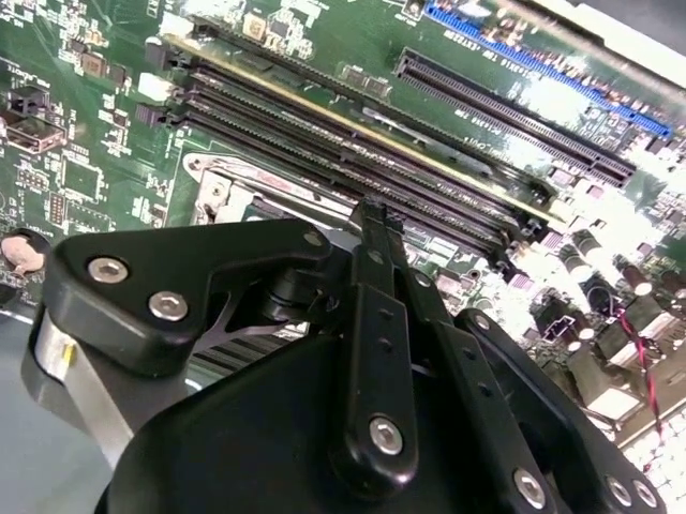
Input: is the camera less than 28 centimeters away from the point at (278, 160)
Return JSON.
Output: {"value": true}
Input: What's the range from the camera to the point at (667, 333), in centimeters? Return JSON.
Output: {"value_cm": 17.1}
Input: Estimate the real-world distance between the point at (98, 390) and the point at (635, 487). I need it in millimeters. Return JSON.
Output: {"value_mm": 98}
